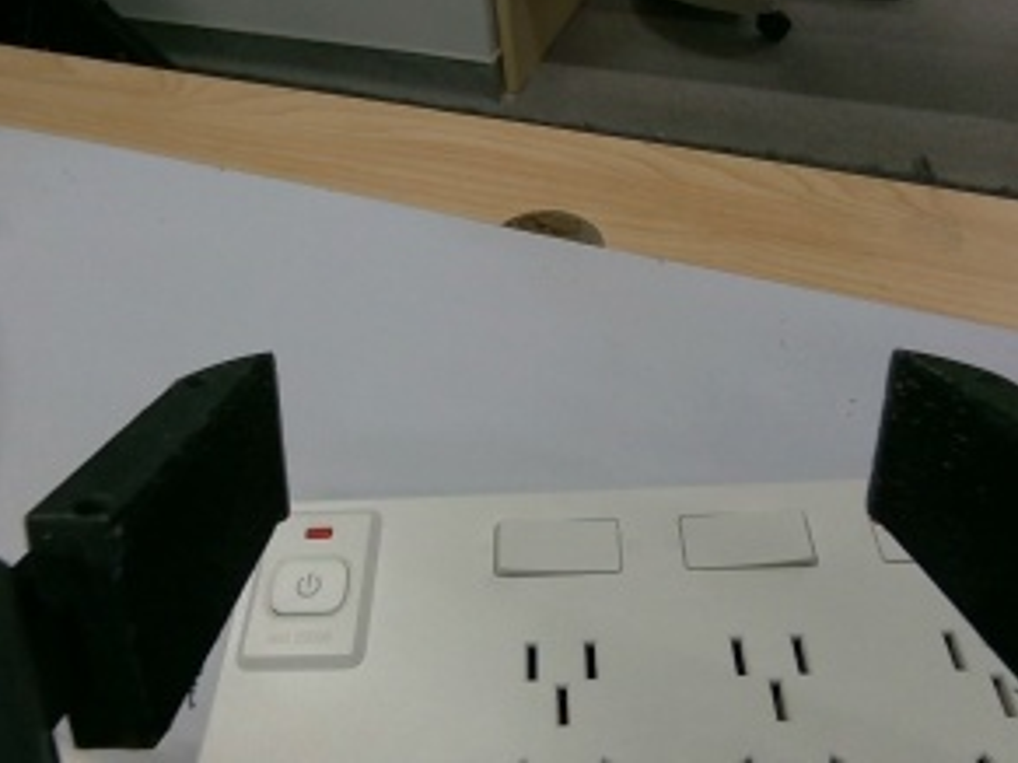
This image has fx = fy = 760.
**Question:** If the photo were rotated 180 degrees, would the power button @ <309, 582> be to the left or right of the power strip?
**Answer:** right

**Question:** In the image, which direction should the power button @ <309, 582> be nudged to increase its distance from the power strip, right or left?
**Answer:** left

